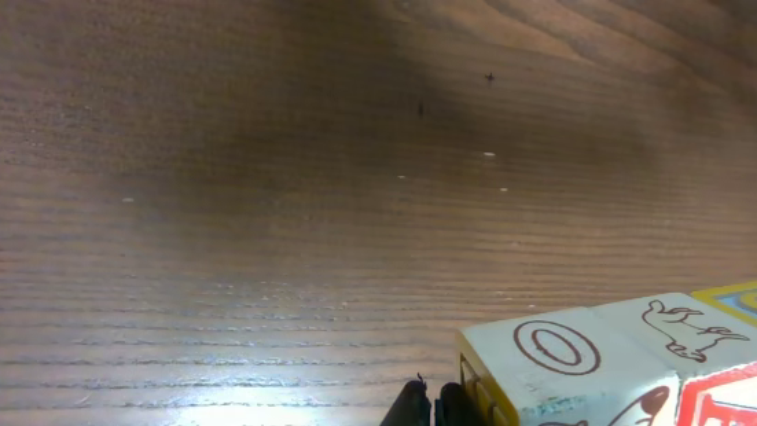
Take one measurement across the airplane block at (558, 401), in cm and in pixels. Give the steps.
Actual span ≈ 3.6 cm
Edge pixels: (476, 401), (676, 401)
Apparent span = 676 − 476 = 200 px
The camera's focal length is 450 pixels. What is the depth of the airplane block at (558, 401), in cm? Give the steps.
Depth = focal length × actual span ÷ apparent span = 450 × 3.6 ÷ 200 = 8.1 cm
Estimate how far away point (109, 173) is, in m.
0.153
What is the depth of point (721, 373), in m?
0.080
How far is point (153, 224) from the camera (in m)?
0.159
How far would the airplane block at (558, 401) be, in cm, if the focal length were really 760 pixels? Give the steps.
Depth = focal length × actual span ÷ apparent span = 760 × 3.6 ÷ 200 = 13.7 cm
